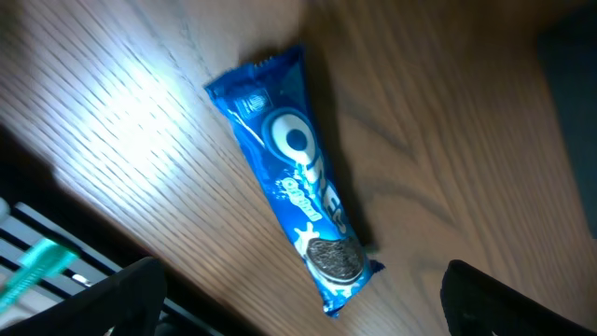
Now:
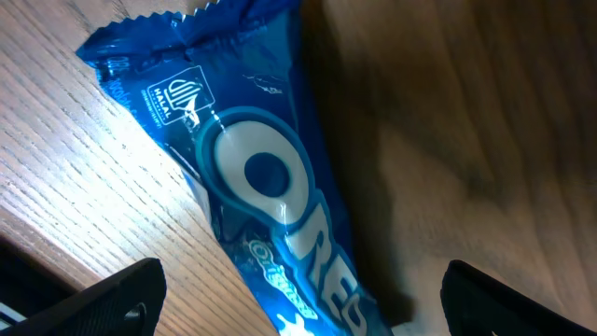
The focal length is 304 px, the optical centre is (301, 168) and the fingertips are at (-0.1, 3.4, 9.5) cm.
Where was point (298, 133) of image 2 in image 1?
[308, 118]
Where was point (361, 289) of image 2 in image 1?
[341, 206]
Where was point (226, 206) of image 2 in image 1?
[274, 159]
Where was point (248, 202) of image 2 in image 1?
[287, 155]
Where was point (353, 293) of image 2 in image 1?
[337, 207]
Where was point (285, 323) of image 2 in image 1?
[299, 233]
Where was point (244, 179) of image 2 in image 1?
[286, 143]
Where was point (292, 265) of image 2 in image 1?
[308, 187]
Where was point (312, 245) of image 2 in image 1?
[318, 177]
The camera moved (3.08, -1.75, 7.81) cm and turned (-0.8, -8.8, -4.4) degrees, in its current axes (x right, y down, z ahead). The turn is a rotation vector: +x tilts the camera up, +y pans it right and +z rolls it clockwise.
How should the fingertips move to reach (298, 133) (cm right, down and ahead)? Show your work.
Match in image 1: (308, 118)
Lens distortion: small
With the camera's turn undone = (308, 118) rotated by (0.8, 8.8, 4.4) degrees = (359, 115)
Parallax in x = 359 − 298 = 61 px
Pixels from centre = 359 − 301 = 58 px
Depth = (focal length × move right − pixels from centre × move ahead) ÷ parallax = (304 × 3.08 − 58 × 7.81) ÷ 61 = (936.32 − 452.98) ÷ 61 = 483.34 ÷ 61 = 7.9 cm
Right of the camera = (x − centre x) × depth ÷ focal length = (298 − 301) × 7.9 ÷ 304 = -0.1 cm
Down from the camera = (y − centre y) × depth ÷ focal length = (133 − 168) × 7.9 ÷ 304 = -0.9 cm
Offset = (right, down, depth) − fingertips = (-0.1, -0.9, 7.9) − (-0.1, 3.4, 9.5) = (0.0, -4.3, -1.6) cm
Between the fingers? no
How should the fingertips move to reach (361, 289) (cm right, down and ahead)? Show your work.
Match in image 1: (341, 206)
Lens distortion: small
With the camera's turn undone = (341, 206) rotated by (0.8, 8.8, 4.4) degrees = (387, 208)
Parallax in y = 208 − 289 = -81 px
Pixels from centre = 208 − 168 = 40 px
Depth = (focal length × move down − pixels from centre × move ahead) ÷ parallax = (304 × (-1.75) − 40 × 7.81) ÷ (-81) = (-532 − 312.4) ÷ (-81) = -844.4 ÷ (-81) = 10.4 cm
Right of the camera = (x − centre x) × depth ÷ focal length = (361 − 301) × 10.4 ÷ 304 = 2.1 cm
Down from the camera = (y − centre y) × depth ÷ focal length = (289 − 168) × 10.4 ÷ 304 = 4.1 cm
Offset = (right, down, depth) − fingertips = (2.1, 4.1, 10.4) − (-0.1, 3.4, 9.5) = (2.2, 0.7, 0.9) cm
Between the fingers? maybe
